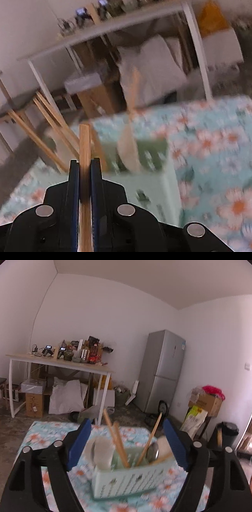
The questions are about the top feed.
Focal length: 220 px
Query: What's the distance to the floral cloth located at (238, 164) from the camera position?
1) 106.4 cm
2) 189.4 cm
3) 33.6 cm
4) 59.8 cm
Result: 3
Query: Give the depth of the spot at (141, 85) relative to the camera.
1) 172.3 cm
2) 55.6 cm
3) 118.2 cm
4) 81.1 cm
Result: 1
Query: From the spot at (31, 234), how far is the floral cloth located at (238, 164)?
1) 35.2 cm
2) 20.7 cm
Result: 1
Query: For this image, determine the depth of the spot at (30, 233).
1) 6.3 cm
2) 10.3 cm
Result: 1
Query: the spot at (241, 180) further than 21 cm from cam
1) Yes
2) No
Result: 1
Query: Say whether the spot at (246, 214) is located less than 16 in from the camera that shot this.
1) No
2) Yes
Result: 2
